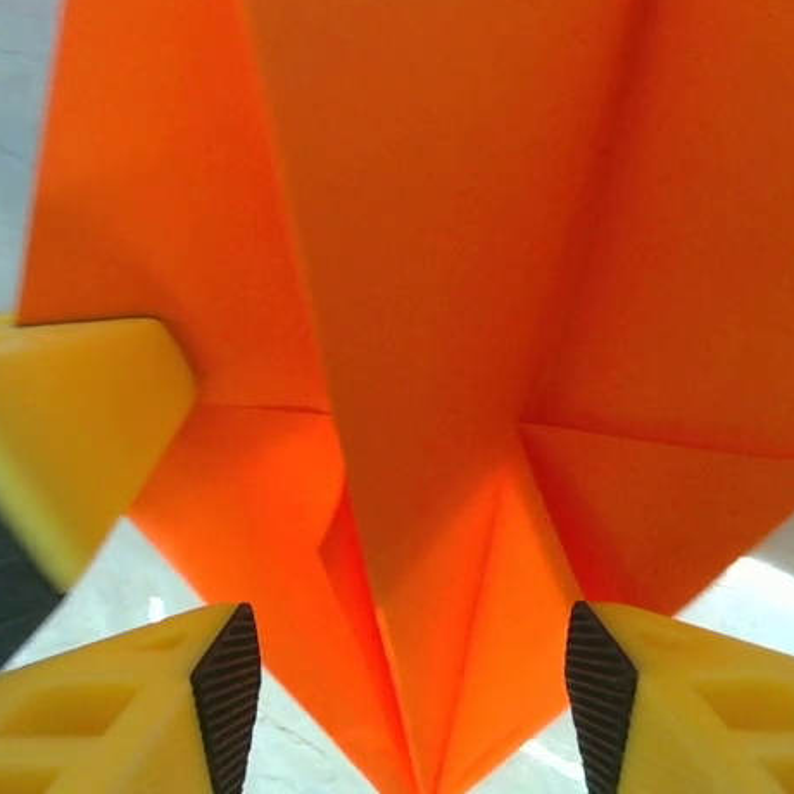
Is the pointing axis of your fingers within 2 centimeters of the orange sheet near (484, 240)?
no
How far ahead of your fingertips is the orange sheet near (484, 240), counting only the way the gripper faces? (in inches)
1.3 inches from the fingertips.
